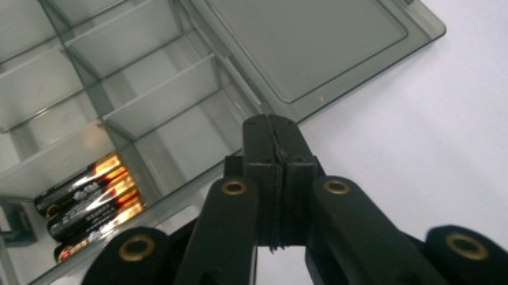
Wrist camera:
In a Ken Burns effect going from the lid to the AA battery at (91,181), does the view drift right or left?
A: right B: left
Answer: B
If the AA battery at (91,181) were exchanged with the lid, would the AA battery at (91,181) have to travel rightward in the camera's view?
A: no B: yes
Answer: B
